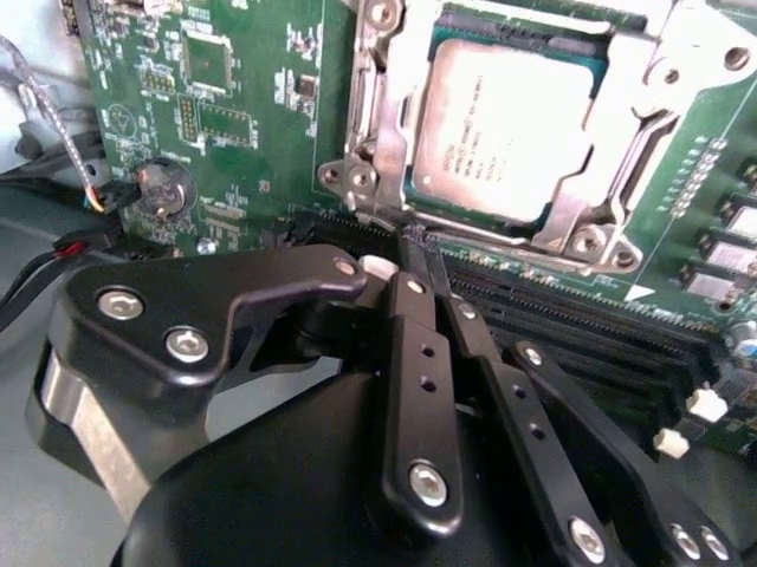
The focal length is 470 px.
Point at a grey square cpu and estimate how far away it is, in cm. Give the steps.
Position in the image: (503, 123)
Edges: (425, 115), (588, 153)
Apparent size = sqrt((588 - 425)**2 + (153 - 115)**2) = 167 px
Actual size ~ 4.4 cm
Depth = focal length * actual size / apparent size = 470 * 4.4 / 167 = 12.4 cm
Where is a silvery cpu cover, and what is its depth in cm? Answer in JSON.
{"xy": [390, 154], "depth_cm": 13.6}
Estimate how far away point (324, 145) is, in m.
0.150
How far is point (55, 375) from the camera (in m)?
0.072
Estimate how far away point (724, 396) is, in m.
0.133
